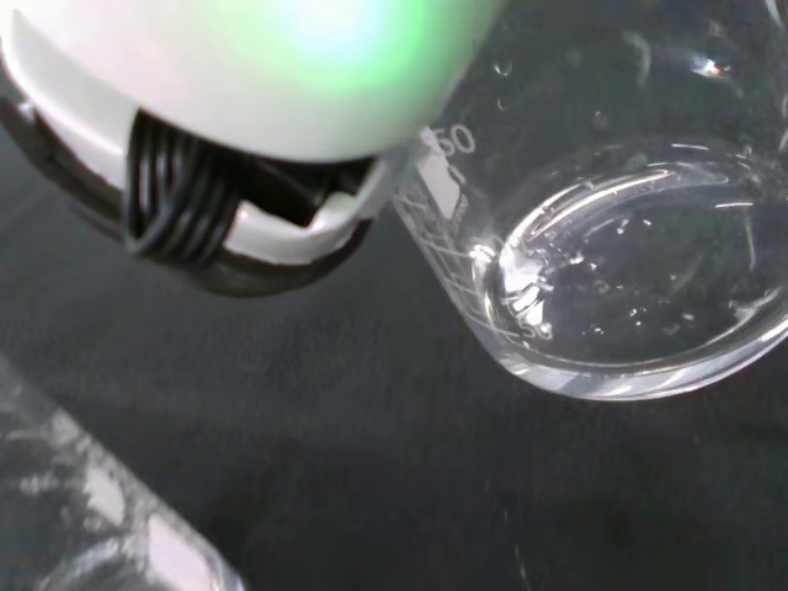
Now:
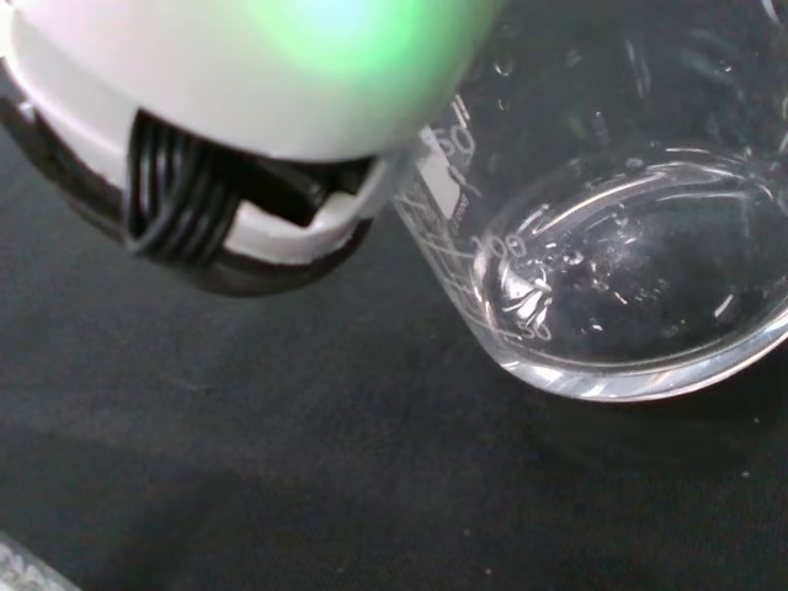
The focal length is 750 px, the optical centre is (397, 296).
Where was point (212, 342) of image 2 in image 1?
[264, 331]
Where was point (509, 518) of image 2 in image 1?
[519, 474]
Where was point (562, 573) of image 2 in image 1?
[559, 512]
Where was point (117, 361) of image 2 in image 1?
[181, 345]
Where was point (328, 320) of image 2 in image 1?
[363, 314]
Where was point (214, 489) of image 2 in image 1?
[283, 452]
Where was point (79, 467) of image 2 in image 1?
[163, 435]
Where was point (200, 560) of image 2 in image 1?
[279, 508]
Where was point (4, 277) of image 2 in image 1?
[58, 266]
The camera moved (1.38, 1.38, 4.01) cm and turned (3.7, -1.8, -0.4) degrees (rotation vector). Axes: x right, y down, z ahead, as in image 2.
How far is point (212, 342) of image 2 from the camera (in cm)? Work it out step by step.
Match in image 1: (264, 331)
Lens distortion: small
Without the rotation = (264, 331) rotated by (-3.7, 1.8, 0.4) degrees = (287, 379)
Shift in x = 287 − 212 = 75 px
Pixels from centre = 287 − 397 = -110 px
Depth = (focal length × move right − pixels from centre × move ahead) / shift = (750 × 1.38 − (-110) × 4.01) / 75 = (1035 − (-441.1)) / 75 = 1476.1 / 75 = 19.7 cm
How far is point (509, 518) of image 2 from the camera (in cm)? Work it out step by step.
Match in image 1: (519, 474)
Lens distortion: small
Without the rotation = (519, 474) rotated by (-3.7, 1.8, 0.4) degrees = (544, 528)
Shift in x = 544 − 509 = 35 px
Pixels from centre = 544 − 397 = 147 px
Depth = (focal length × move right − pixels from centre × move ahead) / shift = (750 × 1.38 − 147 × 4.01) / 35 = (1035 − 589.47) / 35 = 445.53 / 35 = 12.7 cm
